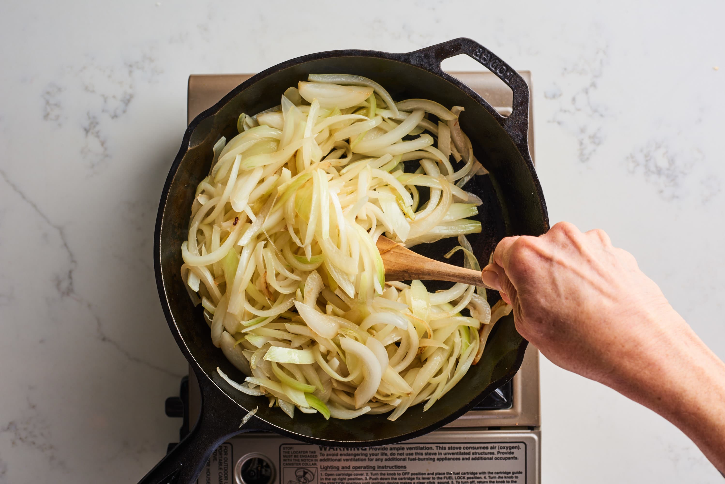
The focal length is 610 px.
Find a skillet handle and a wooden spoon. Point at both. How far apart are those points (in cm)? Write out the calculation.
Skillet handle: pixel (495, 67), depth ≈ 47.8 cm
Wooden spoon: pixel (420, 265), depth ≈ 48.5 cm
Difference in the image plane ≈ 16.5 cm
Depth difference = 48.5 − 47.8 = 0.7 cm
Distance = √(difference in the image plane² + depth difference²) = √(16.5² + 0.7²) = 16.5 cm
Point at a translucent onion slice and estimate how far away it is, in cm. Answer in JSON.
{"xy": [357, 83], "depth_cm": 51.9}
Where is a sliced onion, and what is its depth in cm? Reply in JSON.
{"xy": [333, 94], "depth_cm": 50.8}
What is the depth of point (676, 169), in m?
0.61
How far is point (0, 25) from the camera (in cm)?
59.7
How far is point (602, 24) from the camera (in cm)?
61.2
